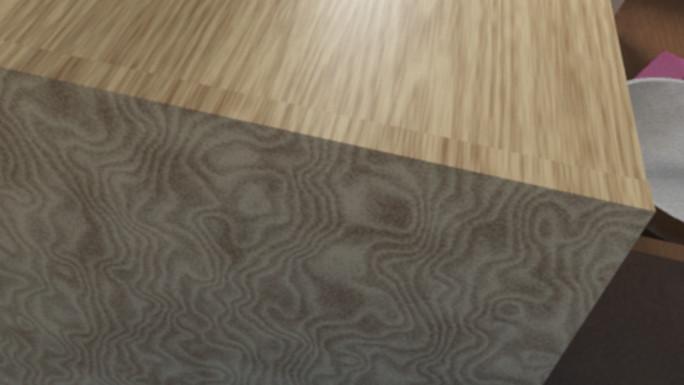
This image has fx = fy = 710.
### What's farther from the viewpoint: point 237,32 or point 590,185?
Point 237,32.

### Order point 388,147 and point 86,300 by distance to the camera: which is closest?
Point 388,147.

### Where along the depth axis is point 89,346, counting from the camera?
33.0 cm.

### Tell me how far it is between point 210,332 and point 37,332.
9.0 cm.

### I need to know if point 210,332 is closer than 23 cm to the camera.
Nope.

